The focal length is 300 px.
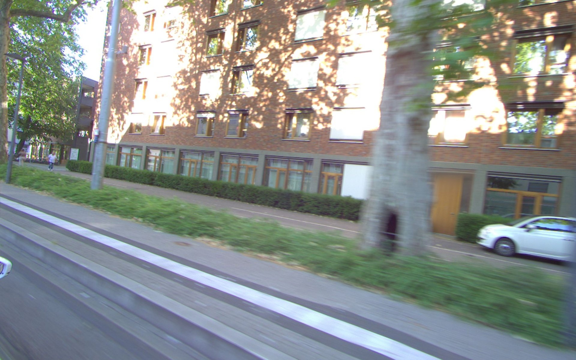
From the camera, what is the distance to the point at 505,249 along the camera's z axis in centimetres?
968

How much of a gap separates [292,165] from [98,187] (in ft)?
39.0

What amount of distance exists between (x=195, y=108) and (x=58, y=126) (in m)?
32.3

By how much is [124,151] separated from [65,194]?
2219 cm

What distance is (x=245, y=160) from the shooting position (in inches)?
829

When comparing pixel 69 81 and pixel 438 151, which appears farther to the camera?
pixel 69 81

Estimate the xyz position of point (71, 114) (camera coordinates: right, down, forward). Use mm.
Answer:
(-30418, -9937, 41275)

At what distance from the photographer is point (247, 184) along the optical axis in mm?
18671

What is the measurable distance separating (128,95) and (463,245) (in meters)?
29.8

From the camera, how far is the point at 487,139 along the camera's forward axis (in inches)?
525

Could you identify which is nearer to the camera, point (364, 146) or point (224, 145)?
point (364, 146)

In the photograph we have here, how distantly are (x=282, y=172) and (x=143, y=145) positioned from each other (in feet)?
48.4

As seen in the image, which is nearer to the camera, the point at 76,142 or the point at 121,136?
the point at 121,136

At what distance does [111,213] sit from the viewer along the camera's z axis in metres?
7.12

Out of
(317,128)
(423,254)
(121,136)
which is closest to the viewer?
(423,254)

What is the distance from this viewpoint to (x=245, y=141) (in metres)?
20.5

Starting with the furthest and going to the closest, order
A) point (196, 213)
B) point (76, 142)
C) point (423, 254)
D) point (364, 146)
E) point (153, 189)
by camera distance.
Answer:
1. point (76, 142)
2. point (153, 189)
3. point (364, 146)
4. point (196, 213)
5. point (423, 254)

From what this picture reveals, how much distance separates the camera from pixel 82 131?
157 feet

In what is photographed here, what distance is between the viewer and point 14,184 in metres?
11.0

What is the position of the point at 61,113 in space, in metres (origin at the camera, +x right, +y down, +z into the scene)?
(-31.08, -9.86, 40.48)

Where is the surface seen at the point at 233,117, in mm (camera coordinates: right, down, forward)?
(-4121, -5048, 22004)

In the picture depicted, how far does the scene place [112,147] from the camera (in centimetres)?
2940

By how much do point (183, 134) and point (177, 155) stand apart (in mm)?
1711
